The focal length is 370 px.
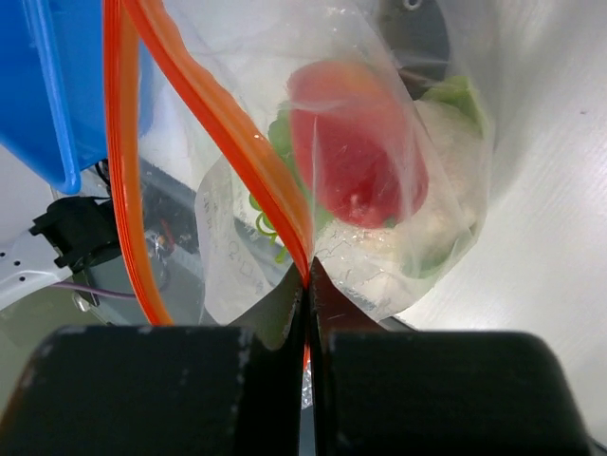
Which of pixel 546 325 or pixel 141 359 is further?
pixel 546 325

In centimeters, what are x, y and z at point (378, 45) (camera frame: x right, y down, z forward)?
(5.7, -12.9, 26.5)

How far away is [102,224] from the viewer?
0.472m

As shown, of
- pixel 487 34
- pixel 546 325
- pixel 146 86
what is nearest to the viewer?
pixel 487 34

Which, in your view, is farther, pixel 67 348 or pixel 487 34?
pixel 487 34

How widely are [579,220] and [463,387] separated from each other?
11.96 inches

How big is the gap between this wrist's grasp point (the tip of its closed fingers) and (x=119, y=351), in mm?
118

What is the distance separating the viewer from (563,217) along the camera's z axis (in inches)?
10.53

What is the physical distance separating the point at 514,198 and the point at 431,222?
0.076m

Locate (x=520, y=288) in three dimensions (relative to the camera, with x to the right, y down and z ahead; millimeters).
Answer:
(190, 56, 310)

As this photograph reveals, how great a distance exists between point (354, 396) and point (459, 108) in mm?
263

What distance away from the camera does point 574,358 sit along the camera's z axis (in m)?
0.312

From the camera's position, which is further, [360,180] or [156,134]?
[156,134]

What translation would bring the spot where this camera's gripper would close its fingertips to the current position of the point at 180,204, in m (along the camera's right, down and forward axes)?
(-0.169, -0.044, 0.373)

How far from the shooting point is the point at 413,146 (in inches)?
9.72

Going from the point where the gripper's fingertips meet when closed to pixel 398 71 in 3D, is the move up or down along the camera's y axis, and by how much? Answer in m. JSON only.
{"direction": "up", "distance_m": 0.127}

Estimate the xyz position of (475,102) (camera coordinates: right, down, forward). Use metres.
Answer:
(0.119, -0.082, 0.246)

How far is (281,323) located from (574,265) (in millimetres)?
290

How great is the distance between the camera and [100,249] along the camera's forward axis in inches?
18.29

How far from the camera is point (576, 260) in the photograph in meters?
0.276

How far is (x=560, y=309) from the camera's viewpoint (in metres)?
0.299

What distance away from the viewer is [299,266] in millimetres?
134

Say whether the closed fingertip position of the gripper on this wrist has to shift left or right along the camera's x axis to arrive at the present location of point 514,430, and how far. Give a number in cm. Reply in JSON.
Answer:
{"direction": "right", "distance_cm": 1.8}

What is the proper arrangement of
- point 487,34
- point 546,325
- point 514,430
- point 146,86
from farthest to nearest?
point 146,86 > point 546,325 > point 487,34 > point 514,430

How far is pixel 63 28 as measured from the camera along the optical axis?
30.1 centimetres

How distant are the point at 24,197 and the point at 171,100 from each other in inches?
18.35

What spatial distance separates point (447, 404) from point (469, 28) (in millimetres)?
267
